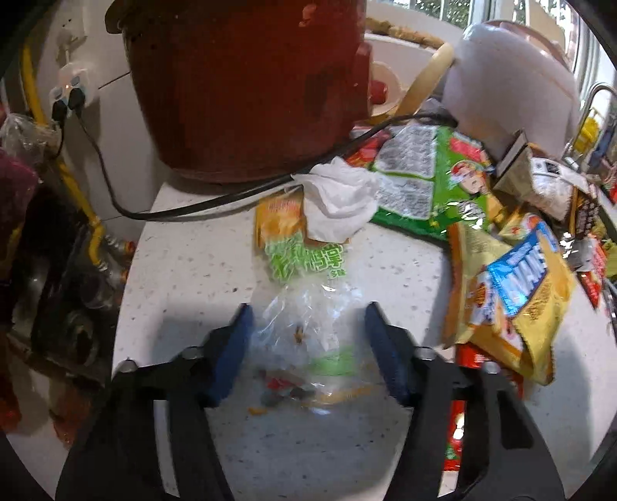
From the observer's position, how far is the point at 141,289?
0.130 metres

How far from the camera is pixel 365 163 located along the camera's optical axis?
20.0cm

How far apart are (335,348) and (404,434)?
6.1 centimetres

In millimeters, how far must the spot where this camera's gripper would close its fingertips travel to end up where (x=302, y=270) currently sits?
26

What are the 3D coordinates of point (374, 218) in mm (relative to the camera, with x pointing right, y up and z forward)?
(46, 23, 163)

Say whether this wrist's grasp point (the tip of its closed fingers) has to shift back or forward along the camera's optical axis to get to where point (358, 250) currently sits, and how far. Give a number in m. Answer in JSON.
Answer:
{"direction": "forward", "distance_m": 0.022}

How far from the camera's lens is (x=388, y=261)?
147 mm

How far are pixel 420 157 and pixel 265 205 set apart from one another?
0.432 feet

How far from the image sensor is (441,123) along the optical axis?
0.265 m

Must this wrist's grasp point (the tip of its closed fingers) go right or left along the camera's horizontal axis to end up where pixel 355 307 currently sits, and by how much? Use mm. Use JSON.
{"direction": "right", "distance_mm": 26}

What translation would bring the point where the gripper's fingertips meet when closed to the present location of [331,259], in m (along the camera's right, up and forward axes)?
(0.013, 0.030, 0.016)

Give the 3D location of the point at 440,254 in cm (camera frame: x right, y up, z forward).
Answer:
(9.3, -0.3, 15.1)

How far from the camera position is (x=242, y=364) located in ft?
0.355

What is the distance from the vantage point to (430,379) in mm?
60

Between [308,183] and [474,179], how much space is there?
13.8cm

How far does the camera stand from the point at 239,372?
106 mm

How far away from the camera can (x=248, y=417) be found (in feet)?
0.301

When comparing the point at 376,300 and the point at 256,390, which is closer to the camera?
the point at 256,390

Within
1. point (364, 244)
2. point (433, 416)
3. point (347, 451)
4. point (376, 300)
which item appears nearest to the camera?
point (433, 416)

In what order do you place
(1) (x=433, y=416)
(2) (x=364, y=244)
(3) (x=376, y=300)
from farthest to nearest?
1. (2) (x=364, y=244)
2. (3) (x=376, y=300)
3. (1) (x=433, y=416)

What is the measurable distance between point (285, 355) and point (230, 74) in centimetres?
15.8

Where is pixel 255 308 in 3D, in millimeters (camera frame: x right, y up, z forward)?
(-31, -32, 128)

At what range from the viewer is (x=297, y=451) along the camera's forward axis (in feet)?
0.269

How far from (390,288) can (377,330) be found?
0.041m

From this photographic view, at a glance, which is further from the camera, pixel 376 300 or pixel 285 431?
pixel 376 300

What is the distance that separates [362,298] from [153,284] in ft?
0.442

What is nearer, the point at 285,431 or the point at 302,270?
the point at 285,431
